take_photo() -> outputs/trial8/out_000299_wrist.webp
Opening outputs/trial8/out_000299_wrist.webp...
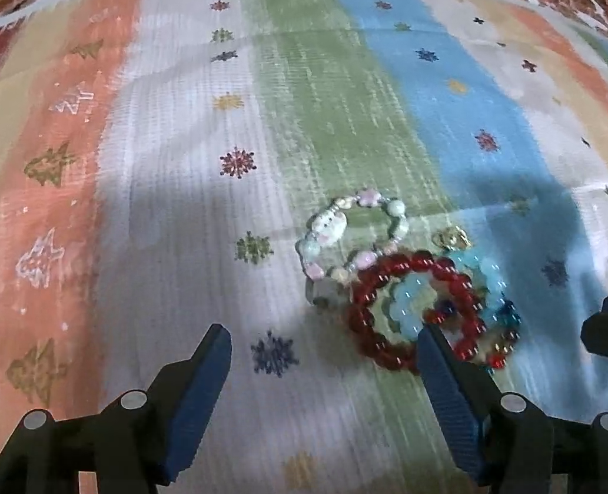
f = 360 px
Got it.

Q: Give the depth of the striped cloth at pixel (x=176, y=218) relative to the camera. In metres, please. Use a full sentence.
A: The striped cloth at pixel (x=176, y=218) is at a depth of 0.20 m.
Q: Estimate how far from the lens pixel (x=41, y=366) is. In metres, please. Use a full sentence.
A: The distance between the camera and pixel (x=41, y=366) comes out to 0.15 m.
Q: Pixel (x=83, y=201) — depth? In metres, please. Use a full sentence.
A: From where the picture was taken, pixel (x=83, y=201) is about 0.19 m away.
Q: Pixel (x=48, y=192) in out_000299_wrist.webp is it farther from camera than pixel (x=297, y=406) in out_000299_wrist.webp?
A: yep
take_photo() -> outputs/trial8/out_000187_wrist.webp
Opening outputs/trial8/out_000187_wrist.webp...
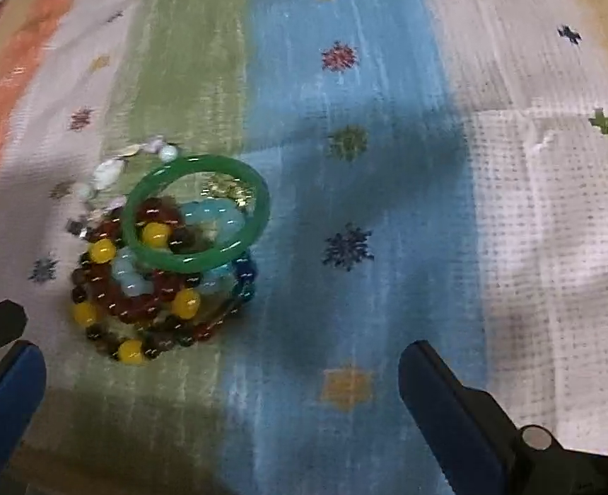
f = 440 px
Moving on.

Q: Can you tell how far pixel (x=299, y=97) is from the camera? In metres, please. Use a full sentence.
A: Pixel (x=299, y=97) is at a depth of 0.23 m.
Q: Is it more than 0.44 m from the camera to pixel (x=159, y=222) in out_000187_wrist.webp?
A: nope
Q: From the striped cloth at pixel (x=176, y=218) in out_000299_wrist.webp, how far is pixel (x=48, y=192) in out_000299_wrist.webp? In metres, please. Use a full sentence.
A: The vector from the striped cloth at pixel (x=176, y=218) in out_000299_wrist.webp to pixel (x=48, y=192) in out_000299_wrist.webp has a length of 0.10 m.
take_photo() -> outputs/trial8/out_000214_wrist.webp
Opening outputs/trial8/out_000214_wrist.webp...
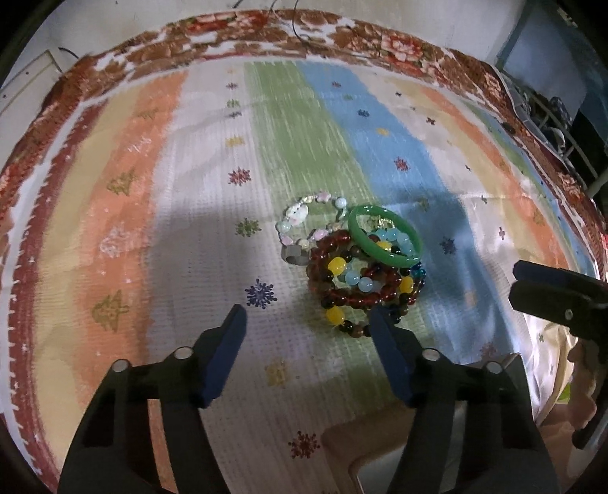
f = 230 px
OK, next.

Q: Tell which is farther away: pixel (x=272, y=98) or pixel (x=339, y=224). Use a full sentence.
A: As for pixel (x=272, y=98) and pixel (x=339, y=224), the farther away is pixel (x=272, y=98).
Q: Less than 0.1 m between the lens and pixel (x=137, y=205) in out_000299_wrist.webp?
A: nope
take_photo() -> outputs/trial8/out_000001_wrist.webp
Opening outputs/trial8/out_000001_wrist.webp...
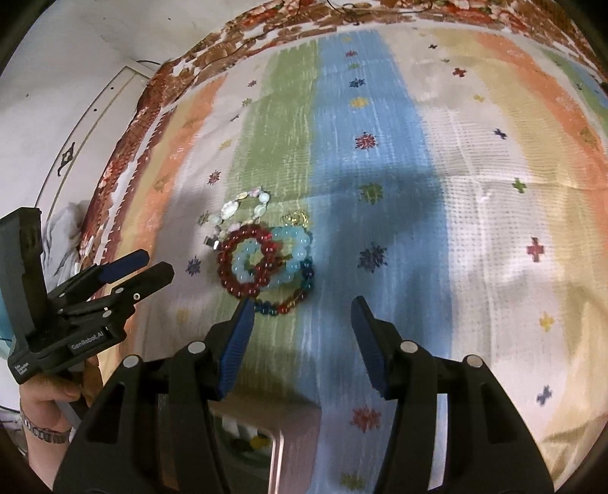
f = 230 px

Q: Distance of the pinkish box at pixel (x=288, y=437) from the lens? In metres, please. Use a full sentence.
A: The camera is separated from the pinkish box at pixel (x=288, y=437) by 0.09 m.
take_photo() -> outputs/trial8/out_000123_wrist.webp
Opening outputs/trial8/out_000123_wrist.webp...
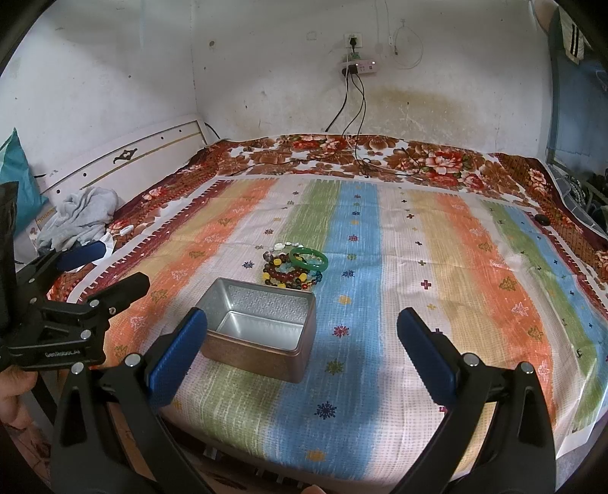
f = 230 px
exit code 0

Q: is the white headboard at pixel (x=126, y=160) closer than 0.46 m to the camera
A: nope
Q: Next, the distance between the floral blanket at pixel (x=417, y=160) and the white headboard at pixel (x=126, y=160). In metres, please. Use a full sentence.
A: Taking depth into account, the floral blanket at pixel (x=417, y=160) and the white headboard at pixel (x=126, y=160) are 1.31 m apart.
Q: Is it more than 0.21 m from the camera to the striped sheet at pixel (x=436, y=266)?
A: yep
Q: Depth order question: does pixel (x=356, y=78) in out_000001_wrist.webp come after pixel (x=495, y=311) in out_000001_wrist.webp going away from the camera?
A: yep
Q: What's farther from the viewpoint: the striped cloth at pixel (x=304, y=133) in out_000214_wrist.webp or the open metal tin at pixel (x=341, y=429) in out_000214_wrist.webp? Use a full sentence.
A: Between the striped cloth at pixel (x=304, y=133) in out_000214_wrist.webp and the open metal tin at pixel (x=341, y=429) in out_000214_wrist.webp, the greater distance from the camera belongs to the striped cloth.
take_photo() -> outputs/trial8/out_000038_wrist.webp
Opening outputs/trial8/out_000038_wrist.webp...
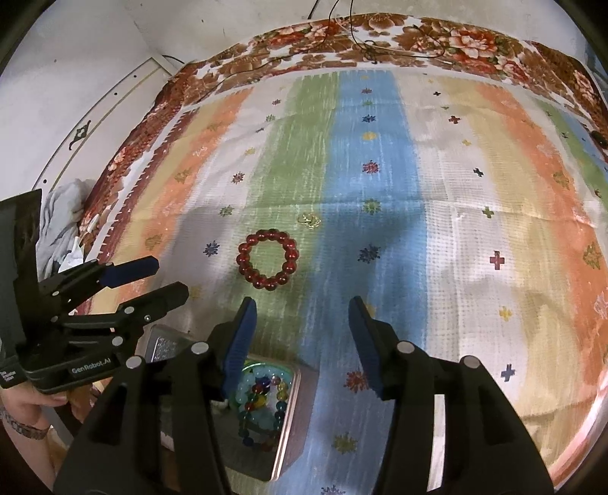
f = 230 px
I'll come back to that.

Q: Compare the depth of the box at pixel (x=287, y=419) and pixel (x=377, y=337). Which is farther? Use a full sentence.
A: Comparing the box at pixel (x=287, y=419) with pixel (x=377, y=337), the object at greater depth is the box at pixel (x=287, y=419).
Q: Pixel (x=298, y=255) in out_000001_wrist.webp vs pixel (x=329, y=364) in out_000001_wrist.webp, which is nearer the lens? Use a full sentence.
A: When pixel (x=298, y=255) in out_000001_wrist.webp and pixel (x=329, y=364) in out_000001_wrist.webp are compared by distance to the camera, the closer is pixel (x=329, y=364) in out_000001_wrist.webp.
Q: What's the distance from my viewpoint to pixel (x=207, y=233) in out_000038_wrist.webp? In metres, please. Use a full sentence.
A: Along the camera's viewing axis, pixel (x=207, y=233) in out_000038_wrist.webp is 0.29 m out.
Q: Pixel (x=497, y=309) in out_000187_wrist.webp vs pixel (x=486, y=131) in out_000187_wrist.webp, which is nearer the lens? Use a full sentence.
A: Out of pixel (x=497, y=309) in out_000187_wrist.webp and pixel (x=486, y=131) in out_000187_wrist.webp, closest to the camera is pixel (x=497, y=309) in out_000187_wrist.webp.
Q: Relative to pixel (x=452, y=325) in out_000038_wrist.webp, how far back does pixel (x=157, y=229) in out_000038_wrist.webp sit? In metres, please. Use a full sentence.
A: Along the depth axis, pixel (x=157, y=229) in out_000038_wrist.webp lies beyond pixel (x=452, y=325) in out_000038_wrist.webp by 0.17 m.
